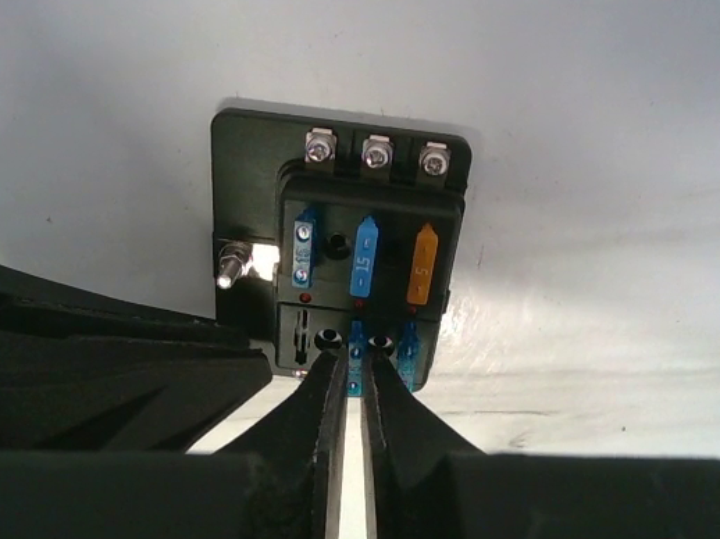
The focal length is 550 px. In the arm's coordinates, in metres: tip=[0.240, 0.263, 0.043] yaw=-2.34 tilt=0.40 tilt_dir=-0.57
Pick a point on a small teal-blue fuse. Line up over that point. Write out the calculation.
Small teal-blue fuse: at (367, 231)
Where the gripper would land: (347, 344)
Offset right in the picture ≈ 0.006 m
Offset up in the picture ≈ 0.037 m
Picture right, in the arm's axes = (cos(yaw), sin(yaw)) = (cos(-2.34), sin(-2.34)) = (-0.696, -0.718)
Picture up, in the arm's axes = (-sin(yaw), cos(yaw)) = (0.718, -0.696)
Move = offset right × picture right + offset up × picture up = 0.006 × (-0.696, -0.718) + 0.037 × (0.718, -0.696) = (0.022, -0.030) m
Target = tip + move = (0.240, 0.263) + (0.022, -0.030) = (0.262, 0.233) m
Distance to move = √(0.022² + (-0.030)²) = 0.037 m
Already lined up (within 0.02 m)? 0.037 ≥ 0.02, so no
